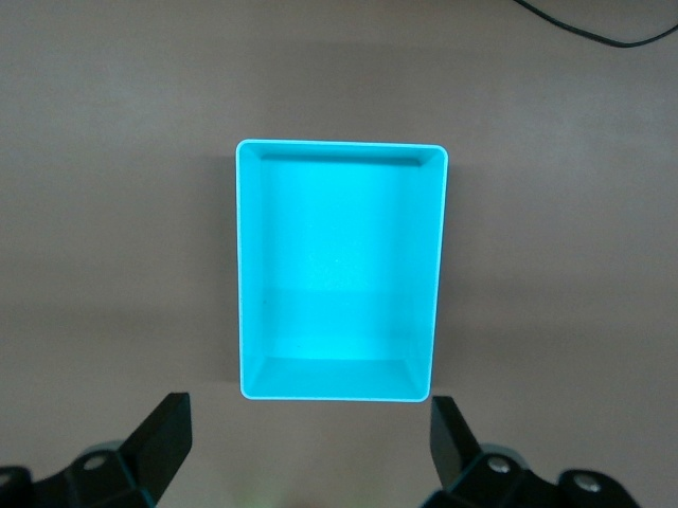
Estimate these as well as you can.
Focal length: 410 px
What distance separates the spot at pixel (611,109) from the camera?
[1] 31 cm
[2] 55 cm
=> [2]
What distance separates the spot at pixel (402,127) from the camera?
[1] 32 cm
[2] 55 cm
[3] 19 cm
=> [2]
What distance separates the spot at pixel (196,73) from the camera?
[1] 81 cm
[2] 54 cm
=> [2]
